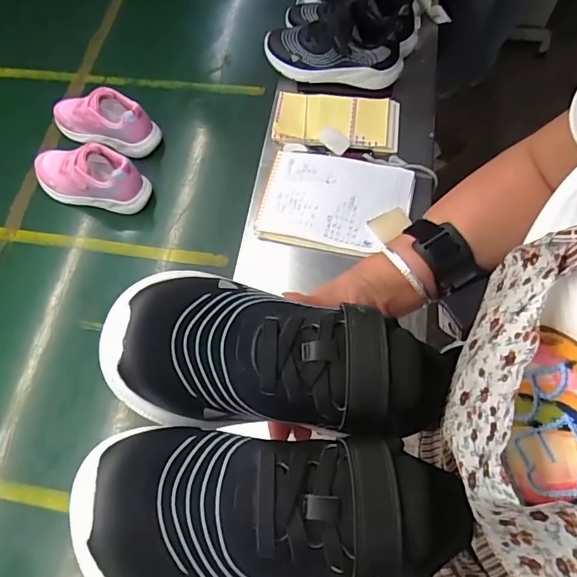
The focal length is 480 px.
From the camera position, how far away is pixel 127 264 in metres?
0.714

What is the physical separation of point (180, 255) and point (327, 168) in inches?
9.99

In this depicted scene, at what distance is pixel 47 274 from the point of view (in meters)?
0.708

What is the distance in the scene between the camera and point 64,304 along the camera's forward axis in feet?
2.213

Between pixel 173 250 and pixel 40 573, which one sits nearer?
pixel 40 573

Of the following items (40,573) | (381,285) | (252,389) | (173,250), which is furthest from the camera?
(173,250)

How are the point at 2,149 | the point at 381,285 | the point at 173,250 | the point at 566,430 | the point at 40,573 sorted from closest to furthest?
the point at 566,430, the point at 381,285, the point at 40,573, the point at 173,250, the point at 2,149

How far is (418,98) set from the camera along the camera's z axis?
782 millimetres

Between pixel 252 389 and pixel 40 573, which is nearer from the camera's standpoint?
pixel 252 389

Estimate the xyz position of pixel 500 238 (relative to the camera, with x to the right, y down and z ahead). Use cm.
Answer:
(17.0, -4.1, 39.0)

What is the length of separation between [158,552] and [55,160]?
68.1 cm

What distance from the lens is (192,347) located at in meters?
0.243

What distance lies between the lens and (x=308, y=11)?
810 millimetres

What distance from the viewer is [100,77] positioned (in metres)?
0.867

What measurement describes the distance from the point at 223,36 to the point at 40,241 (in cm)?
52.1

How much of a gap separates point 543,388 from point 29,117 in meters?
0.957

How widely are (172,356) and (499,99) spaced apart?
178.9 centimetres

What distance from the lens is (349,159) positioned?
28.27 inches

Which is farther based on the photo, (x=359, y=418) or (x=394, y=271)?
(x=394, y=271)

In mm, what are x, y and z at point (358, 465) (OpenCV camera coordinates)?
(35, 88, 244)

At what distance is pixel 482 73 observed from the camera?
62.85 inches

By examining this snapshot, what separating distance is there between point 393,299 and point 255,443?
19.6 centimetres

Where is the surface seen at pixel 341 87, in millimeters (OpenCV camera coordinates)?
(86, -331, 779)
